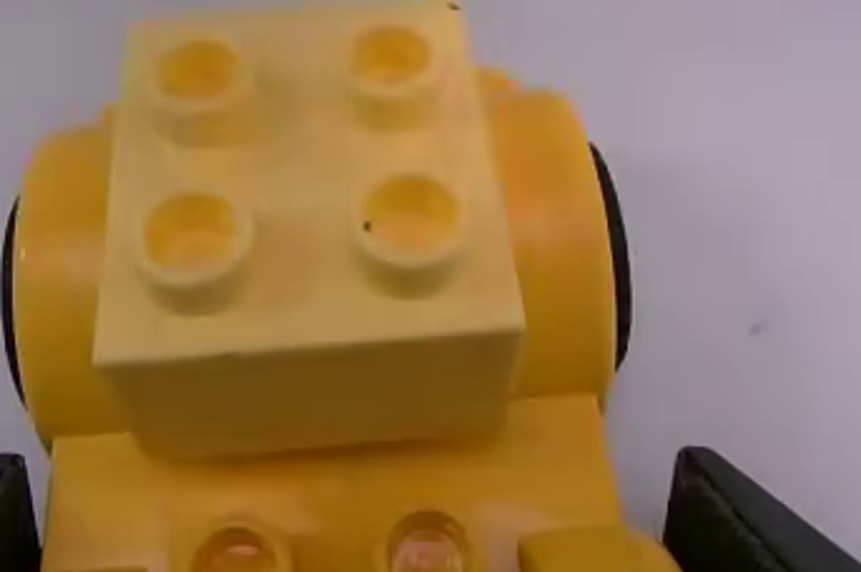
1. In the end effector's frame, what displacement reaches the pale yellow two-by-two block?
The fingertips need to go 0.4 centimeters to the left, 3.4 centimeters up and 0.3 centimeters forward.
